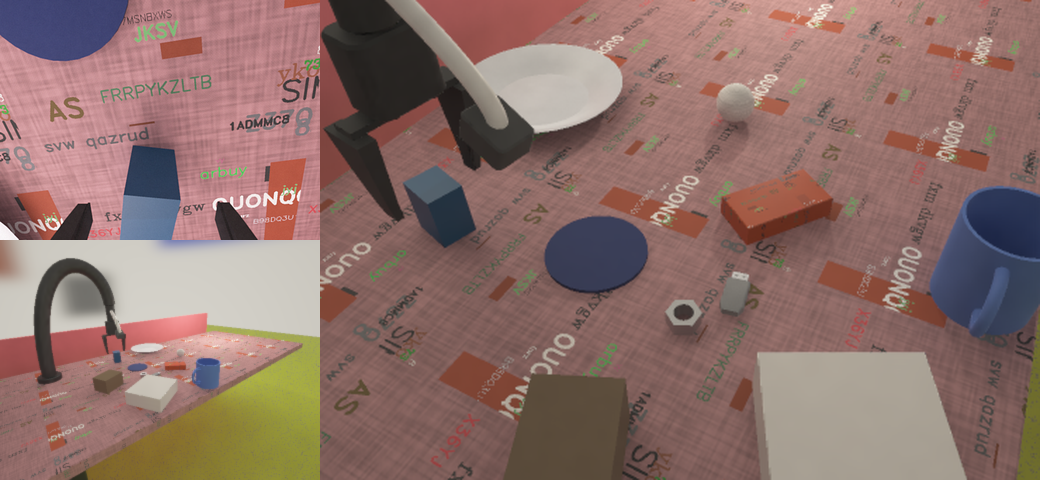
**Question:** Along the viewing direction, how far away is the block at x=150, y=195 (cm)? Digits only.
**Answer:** 13.0

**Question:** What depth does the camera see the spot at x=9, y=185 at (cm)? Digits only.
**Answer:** 19.3

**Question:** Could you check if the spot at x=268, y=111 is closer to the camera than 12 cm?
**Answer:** no

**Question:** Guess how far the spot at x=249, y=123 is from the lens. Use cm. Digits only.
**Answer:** 16.9

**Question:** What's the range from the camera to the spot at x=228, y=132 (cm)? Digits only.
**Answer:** 17.2

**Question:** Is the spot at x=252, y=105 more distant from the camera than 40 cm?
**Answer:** no

